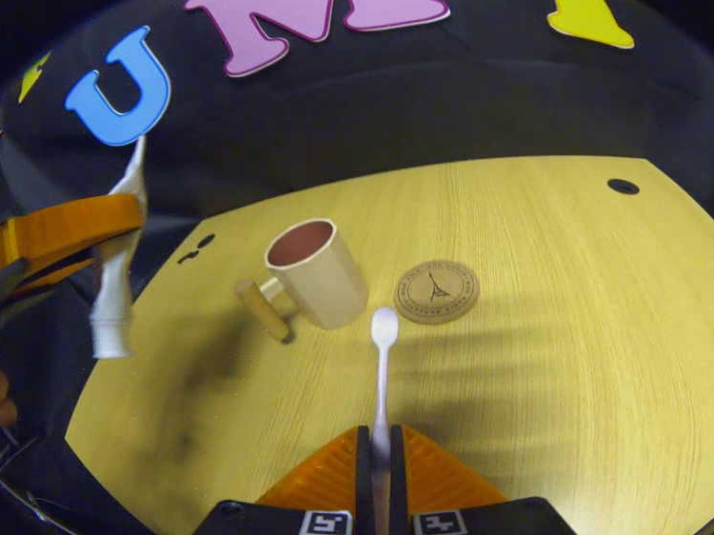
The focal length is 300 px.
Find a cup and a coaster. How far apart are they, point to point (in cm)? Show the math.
Cup: at (316, 271), depth ≈ 26.5 cm
Coaster: at (435, 291), depth ≈ 31.1 cm
Difference across the image ≈ 11.7 cm
Depth difference = 31.1 − 26.5 = 4.6 cm
Straight-line distance = √(difference across the image² + depth difference²) = √(11.7² + 4.6²) = 12.6 cm
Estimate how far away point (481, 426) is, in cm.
20.0
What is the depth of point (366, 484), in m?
0.090
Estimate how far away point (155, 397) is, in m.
0.340
